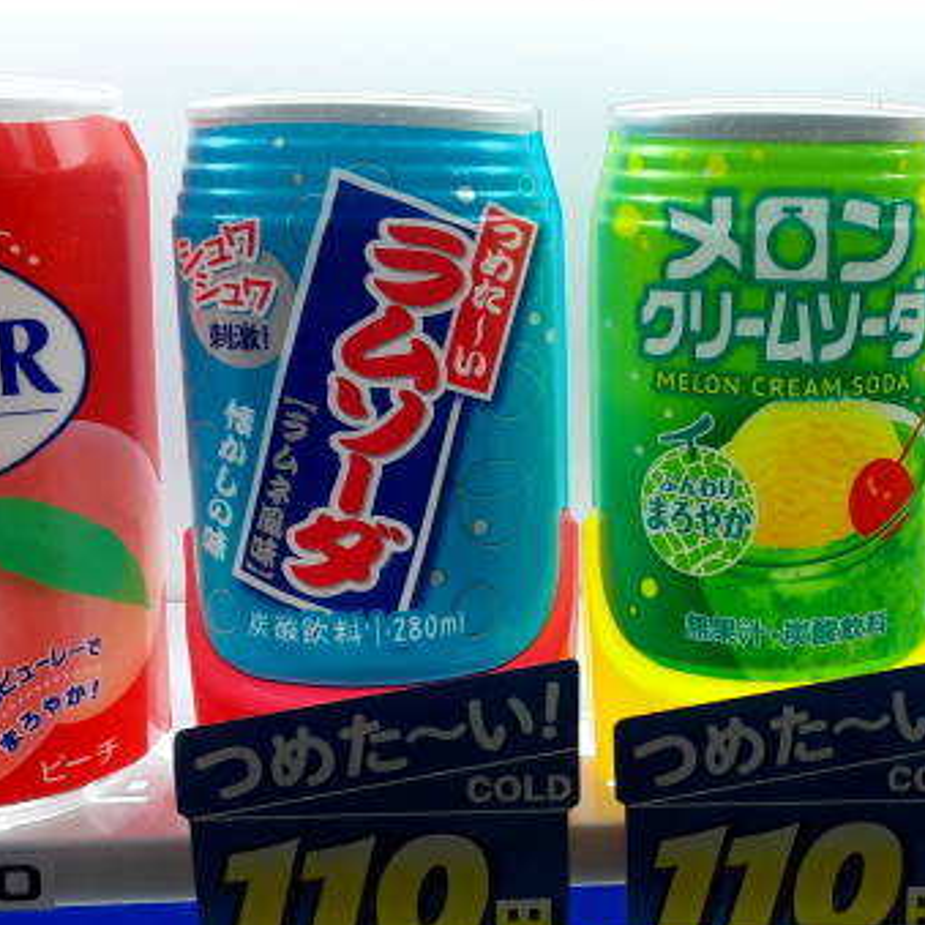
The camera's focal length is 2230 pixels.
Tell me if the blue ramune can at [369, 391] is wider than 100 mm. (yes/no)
no
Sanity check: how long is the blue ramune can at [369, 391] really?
99 mm
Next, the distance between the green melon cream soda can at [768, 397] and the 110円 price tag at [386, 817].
95 mm
